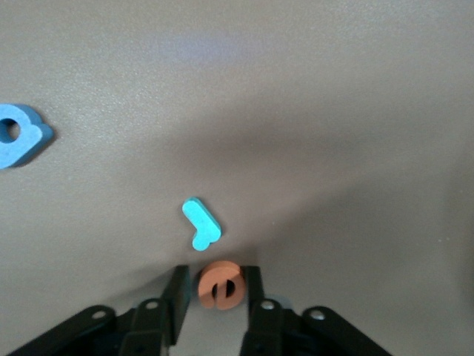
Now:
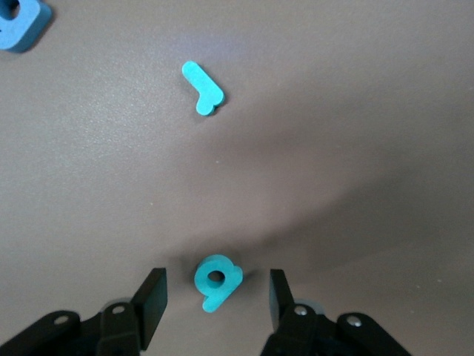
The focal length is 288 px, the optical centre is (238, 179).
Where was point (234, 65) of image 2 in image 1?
[233, 202]
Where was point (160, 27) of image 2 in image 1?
[164, 160]
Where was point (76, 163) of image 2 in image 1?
[58, 278]
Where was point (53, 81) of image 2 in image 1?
[44, 198]
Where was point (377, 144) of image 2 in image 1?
[356, 281]
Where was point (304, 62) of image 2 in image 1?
[299, 206]
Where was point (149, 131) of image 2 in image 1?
[140, 254]
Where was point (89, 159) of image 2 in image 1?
[74, 275]
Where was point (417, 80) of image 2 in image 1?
[397, 230]
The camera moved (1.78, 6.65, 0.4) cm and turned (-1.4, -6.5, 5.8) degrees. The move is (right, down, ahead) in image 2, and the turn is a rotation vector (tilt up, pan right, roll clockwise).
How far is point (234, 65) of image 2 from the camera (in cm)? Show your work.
Match in image 1: (233, 202)
Lens distortion: small
Without the rotation = (233, 202) rotated by (1.4, 6.5, -5.8) degrees = (268, 194)
Parallax in y = 194 - 65 = 129 px
Pixels from centre = 194 - 179 = 15 px
Depth = (focal length * move down - pixels from centre * move ahead) / parallax = (288 * 6.65 - 15 * 0.4) / 129 = (1915.2 - 6) / 129 = 1909.2 / 129 = 14.8 cm
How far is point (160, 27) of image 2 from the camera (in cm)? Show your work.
Match in image 1: (164, 160)
Lens distortion: small
Without the rotation = (164, 160) rotated by (1.4, 6.5, -5.8) degrees = (196, 159)
Parallax in y = 159 - 27 = 132 px
Pixels from centre = 159 - 179 = -20 px
Depth = (focal length * move down - pixels from centre * move ahead) / parallax = (288 * 6.65 - (-20) * 0.4) / 132 = (1915.2 - (-8)) / 132 = 1923.2 / 132 = 14.6 cm
